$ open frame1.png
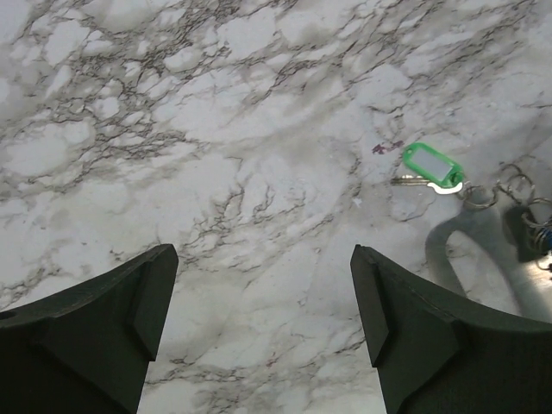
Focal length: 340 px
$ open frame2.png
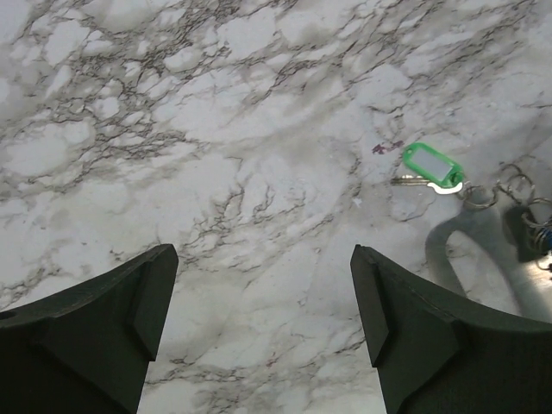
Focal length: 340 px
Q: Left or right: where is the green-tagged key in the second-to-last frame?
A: Right
